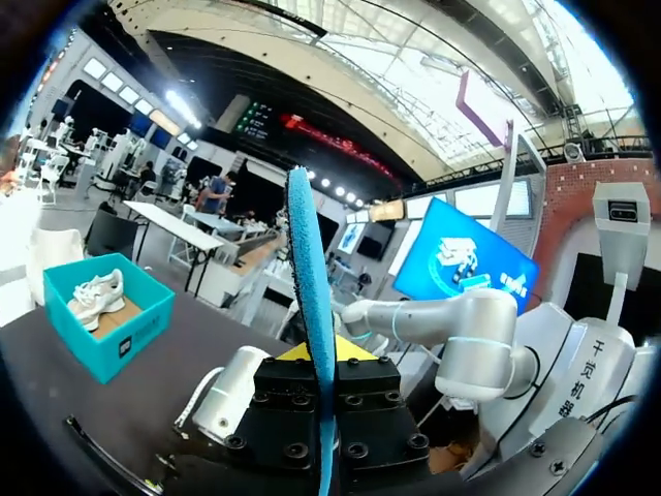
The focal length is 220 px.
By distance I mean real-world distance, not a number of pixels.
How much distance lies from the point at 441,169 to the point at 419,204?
164.7 cm

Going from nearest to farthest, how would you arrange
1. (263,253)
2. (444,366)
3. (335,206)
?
(444,366)
(263,253)
(335,206)

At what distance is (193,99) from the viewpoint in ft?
13.573

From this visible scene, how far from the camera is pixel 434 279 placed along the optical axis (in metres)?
1.250

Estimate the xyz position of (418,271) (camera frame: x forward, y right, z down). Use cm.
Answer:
(127.2, 56.0, 11.1)

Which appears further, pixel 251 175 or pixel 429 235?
pixel 251 175

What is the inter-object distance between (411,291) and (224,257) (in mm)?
2003

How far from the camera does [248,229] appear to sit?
437.7cm

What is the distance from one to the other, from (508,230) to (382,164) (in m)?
4.576

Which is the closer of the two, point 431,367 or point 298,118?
point 431,367

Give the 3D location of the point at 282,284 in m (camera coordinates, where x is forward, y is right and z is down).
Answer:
(1.866, -0.401, 0.274)

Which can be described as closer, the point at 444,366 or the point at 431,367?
the point at 444,366

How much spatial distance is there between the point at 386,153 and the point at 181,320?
646.8 centimetres

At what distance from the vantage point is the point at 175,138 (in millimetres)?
4697

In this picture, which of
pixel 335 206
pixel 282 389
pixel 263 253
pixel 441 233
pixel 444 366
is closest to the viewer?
pixel 282 389

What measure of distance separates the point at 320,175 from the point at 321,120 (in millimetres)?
1651

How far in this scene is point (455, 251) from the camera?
1.227m

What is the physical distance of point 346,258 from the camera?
18.786ft

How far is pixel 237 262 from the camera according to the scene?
106.07 inches

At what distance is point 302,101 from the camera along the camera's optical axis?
16.160 ft

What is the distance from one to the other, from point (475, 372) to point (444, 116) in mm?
5267

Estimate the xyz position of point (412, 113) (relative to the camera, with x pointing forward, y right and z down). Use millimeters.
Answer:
(4211, 2035, -3388)

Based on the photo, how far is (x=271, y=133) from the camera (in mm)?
5419
